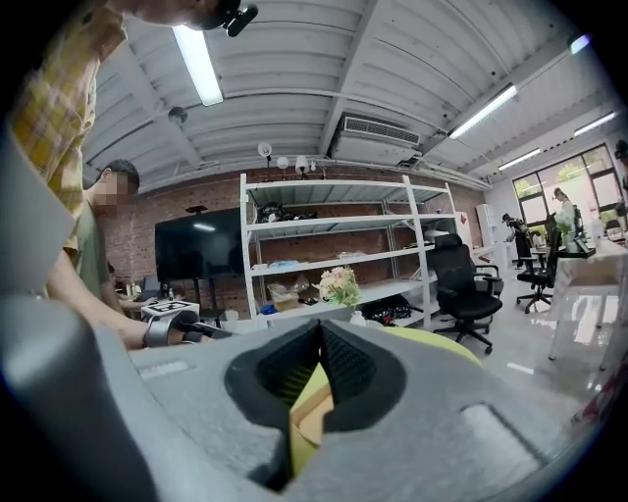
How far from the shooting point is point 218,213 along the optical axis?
1.539 meters

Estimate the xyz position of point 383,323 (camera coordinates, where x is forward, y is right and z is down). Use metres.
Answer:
(1.506, 0.761, 0.857)

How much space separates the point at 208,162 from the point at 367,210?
9.405ft

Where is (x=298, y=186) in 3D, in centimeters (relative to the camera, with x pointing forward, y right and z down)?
(161.9, -20.0, -70.0)

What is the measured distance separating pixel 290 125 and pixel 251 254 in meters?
2.050

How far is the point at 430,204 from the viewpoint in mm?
2753

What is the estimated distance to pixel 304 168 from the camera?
170.8 centimetres

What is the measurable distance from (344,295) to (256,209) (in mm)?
1993

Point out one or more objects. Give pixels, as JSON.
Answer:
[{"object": "tray", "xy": [310, 424]}]

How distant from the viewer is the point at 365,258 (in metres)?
1.624

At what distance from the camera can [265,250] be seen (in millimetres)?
2119

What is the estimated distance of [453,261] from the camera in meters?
1.403

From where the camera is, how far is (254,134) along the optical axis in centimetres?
192.4

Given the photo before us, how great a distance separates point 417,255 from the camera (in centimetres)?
252.9

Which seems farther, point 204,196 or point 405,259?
point 405,259

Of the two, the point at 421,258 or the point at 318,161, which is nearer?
the point at 421,258

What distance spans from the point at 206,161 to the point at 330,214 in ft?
8.363

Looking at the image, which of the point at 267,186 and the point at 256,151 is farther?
the point at 256,151
